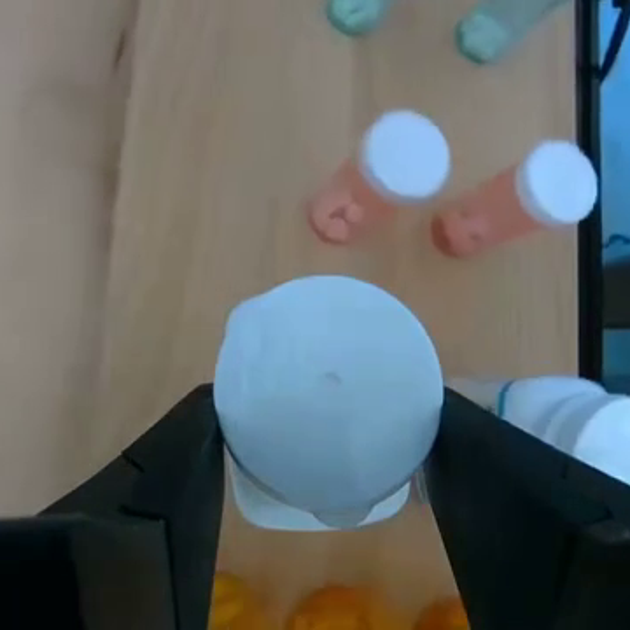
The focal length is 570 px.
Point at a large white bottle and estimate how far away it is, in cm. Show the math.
Pixel: (328, 382)
Endpoints: (329, 277), (329, 529)
Size in the image = 529 − 277 = 252 px
Actual size ≈ 4.2 cm
Depth = focal length × actual size / size in the image = 570 × 4.2 / 252 = 9.5 cm
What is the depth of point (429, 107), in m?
0.238
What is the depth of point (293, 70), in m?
0.224
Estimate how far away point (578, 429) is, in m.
0.141
